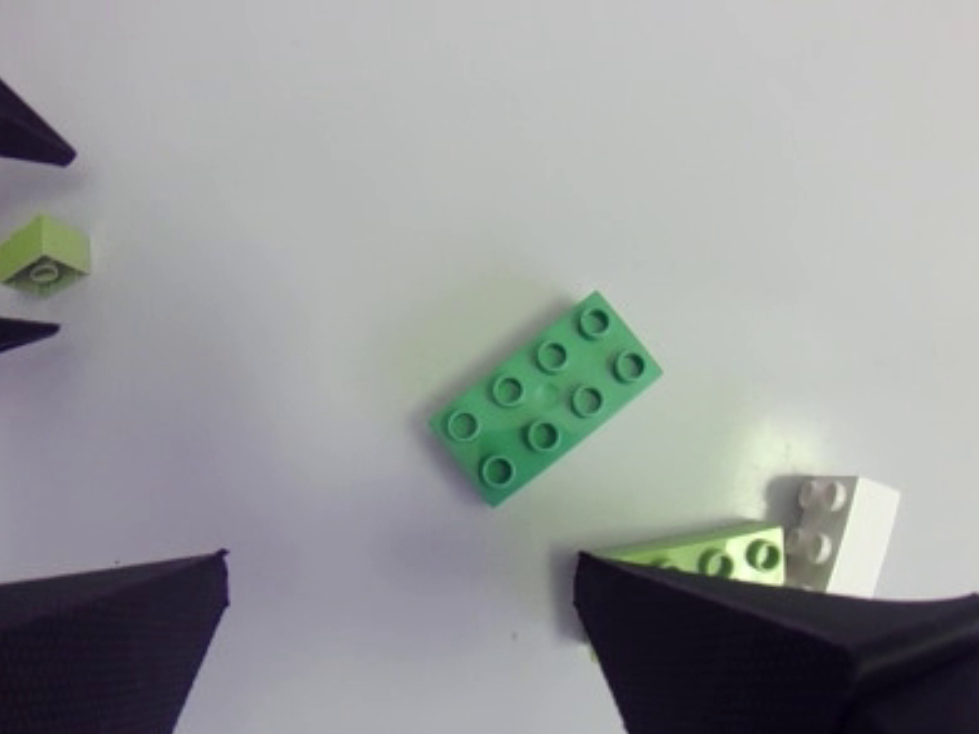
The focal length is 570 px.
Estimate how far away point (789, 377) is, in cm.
15.8
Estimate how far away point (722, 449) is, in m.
0.162
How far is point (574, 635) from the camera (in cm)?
16.6
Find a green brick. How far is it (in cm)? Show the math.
Location: (572, 377)
Edges: (458, 466), (630, 332)
Size in the image = sqrt((630 - 458)^2 + (466 - 332)^2) = 218 px
Actual size ≈ 6.3 cm
Distance = focal length * actual size / size in the image = 570 * 6.3 / 218 = 16.5 cm
